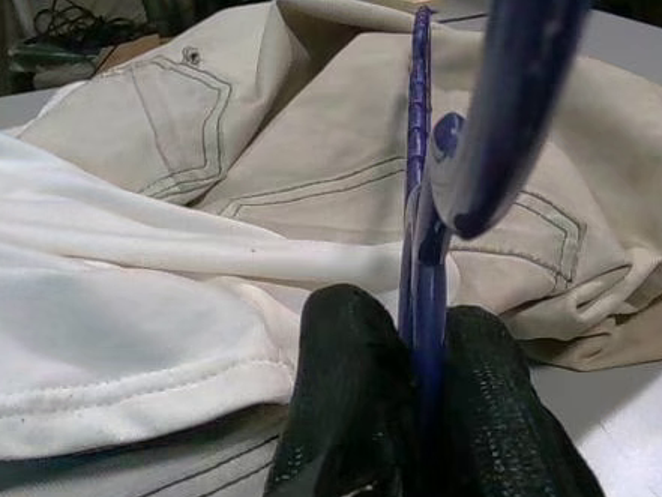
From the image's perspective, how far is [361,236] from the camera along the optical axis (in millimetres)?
233

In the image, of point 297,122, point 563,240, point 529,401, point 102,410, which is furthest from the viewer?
point 297,122

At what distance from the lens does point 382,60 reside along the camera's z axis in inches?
10.74

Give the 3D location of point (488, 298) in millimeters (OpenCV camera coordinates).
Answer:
(51, 16, 196)

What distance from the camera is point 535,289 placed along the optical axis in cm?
20.4

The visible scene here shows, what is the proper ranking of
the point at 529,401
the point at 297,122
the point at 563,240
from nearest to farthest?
1. the point at 529,401
2. the point at 563,240
3. the point at 297,122

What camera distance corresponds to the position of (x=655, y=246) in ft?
0.795

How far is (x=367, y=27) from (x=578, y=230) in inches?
6.40

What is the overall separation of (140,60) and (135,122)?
0.331 ft

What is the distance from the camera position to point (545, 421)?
0.066m

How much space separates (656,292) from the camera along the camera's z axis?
0.791ft

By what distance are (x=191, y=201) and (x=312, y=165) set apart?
0.052m

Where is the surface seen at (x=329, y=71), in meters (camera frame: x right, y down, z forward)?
(0.000, -0.080, 0.285)

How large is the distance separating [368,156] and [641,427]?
0.481 ft

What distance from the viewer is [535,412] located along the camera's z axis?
0.217ft

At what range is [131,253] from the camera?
18.4 cm

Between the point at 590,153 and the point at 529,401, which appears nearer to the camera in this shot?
the point at 529,401

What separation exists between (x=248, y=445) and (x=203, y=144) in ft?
0.464

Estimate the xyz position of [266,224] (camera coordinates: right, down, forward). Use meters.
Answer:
(-0.025, -0.009, 0.245)

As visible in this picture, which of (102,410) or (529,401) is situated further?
(102,410)

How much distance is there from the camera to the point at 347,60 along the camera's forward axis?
0.283 m

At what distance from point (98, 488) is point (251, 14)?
0.911 feet

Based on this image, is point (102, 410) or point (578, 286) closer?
point (102, 410)
